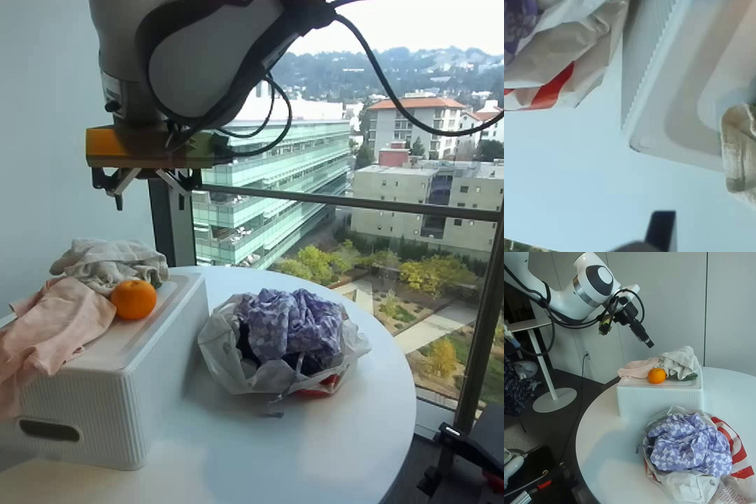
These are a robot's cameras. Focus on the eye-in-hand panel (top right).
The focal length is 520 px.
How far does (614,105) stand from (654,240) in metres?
0.465

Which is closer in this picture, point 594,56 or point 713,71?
point 713,71

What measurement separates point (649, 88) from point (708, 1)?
79 mm

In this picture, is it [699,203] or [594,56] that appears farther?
[699,203]

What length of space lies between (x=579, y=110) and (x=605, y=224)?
0.770ft

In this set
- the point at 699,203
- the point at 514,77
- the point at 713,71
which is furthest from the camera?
the point at 699,203

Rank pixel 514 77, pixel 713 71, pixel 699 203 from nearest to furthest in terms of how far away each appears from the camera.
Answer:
pixel 713 71 → pixel 514 77 → pixel 699 203

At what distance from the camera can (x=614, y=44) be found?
462 mm

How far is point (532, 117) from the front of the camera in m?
0.620

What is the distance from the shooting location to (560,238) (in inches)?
31.82

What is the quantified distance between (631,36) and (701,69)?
102 mm

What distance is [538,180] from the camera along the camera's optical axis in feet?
2.311

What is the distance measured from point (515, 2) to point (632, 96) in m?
0.101

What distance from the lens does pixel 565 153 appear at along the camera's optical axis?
66.1cm

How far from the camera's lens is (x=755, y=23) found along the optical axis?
32.4 cm

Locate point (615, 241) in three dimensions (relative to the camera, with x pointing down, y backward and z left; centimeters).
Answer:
(17.7, -80.5, 2.1)

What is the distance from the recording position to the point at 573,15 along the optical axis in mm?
386

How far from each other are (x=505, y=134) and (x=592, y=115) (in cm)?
11.0

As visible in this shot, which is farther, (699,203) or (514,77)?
(699,203)

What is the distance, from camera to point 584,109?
0.603 metres

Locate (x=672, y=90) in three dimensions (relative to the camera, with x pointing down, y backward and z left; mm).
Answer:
(-25, -365, -30)

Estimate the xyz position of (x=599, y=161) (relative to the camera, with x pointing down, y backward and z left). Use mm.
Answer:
(45, -668, 36)

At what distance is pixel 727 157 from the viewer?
1.153 feet
